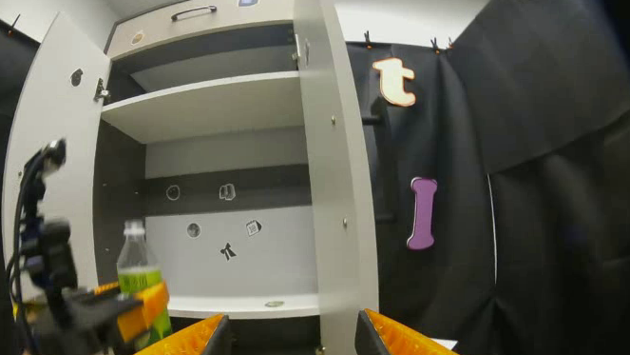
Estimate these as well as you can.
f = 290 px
Q1. What's the z-distance of point x=285, y=102 from the camera?
A1. Seen from the camera, point x=285, y=102 lies at a depth of 0.585 m.

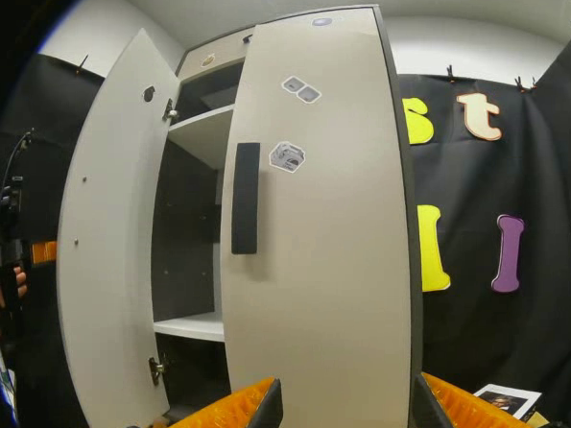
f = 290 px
Q2. What's the z-distance of point x=213, y=214 from the camera?
A2. Seen from the camera, point x=213, y=214 lies at a depth of 0.774 m.

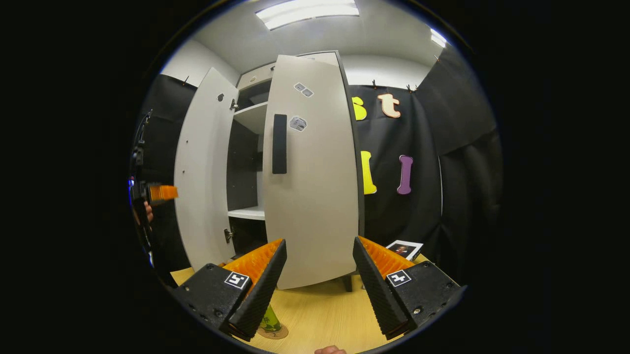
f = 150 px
Q3. What's the z-distance of point x=400, y=211 from the camera?
A3. Seen from the camera, point x=400, y=211 lies at a depth of 0.813 m.

